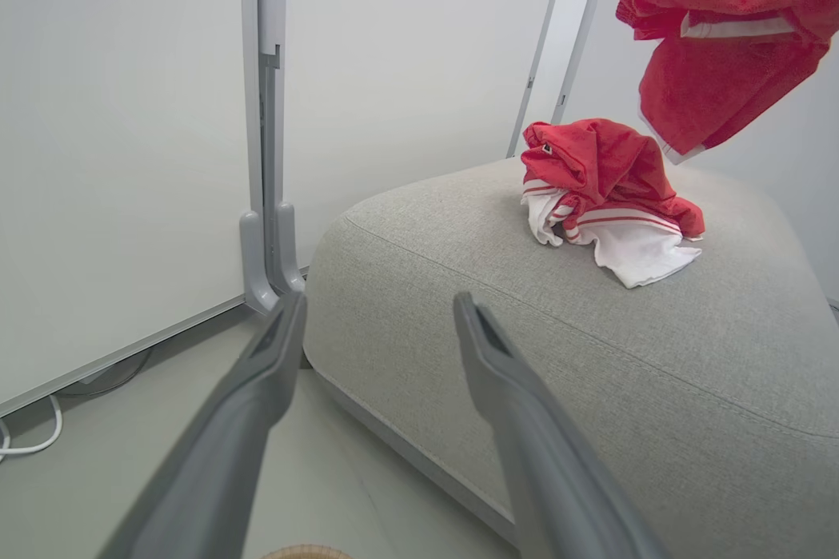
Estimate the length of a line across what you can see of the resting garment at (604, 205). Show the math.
True size ≈ 11.3 cm
Opposite edges: (585, 245), (640, 134)
Size in pixels = √((640 - 585)² + (245 - 134)²) = 124 px
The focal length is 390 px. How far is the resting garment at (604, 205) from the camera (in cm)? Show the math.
Distance = focal length × true size / size in pixels = 390 × 11.3 / 124 = 35.5 cm
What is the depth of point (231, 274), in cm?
70.1
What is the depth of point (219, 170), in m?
0.602
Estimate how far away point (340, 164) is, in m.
0.808
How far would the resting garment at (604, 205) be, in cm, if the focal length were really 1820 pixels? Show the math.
Distance = focal length × true size / size in pixels = 1820 × 11.3 / 124 = 165.9 cm
